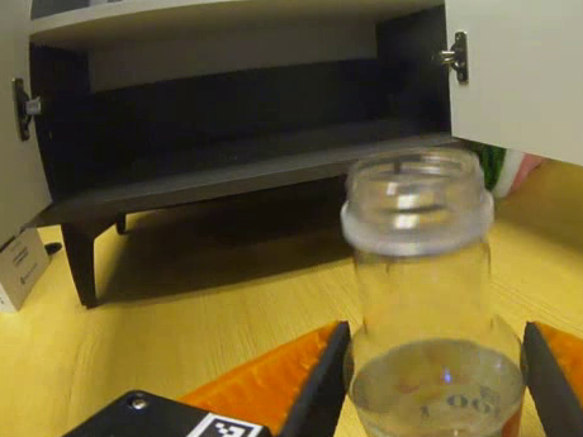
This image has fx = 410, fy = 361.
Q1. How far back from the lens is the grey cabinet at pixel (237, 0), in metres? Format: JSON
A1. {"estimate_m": 0.322}

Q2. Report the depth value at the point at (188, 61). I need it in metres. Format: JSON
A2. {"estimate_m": 0.581}

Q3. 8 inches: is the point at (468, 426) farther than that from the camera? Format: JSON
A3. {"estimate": false}

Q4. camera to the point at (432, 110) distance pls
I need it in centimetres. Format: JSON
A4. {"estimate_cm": 46.4}

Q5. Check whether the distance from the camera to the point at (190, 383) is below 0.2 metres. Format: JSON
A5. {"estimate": false}

